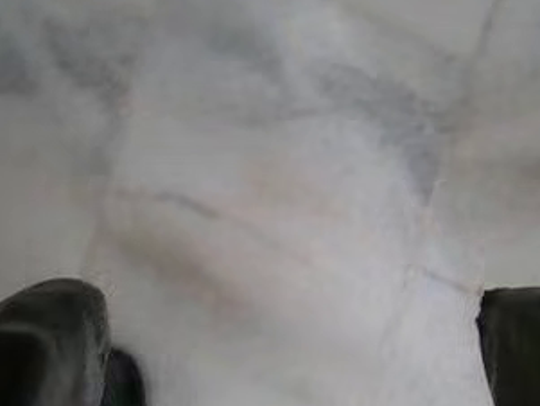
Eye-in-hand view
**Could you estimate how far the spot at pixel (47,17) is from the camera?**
It's roughly 634 mm from the lens.

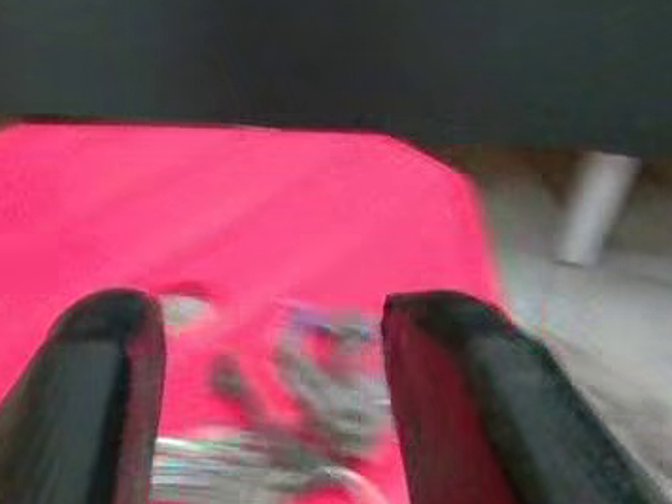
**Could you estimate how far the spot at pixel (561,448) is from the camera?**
It's roughly 63 mm from the lens.

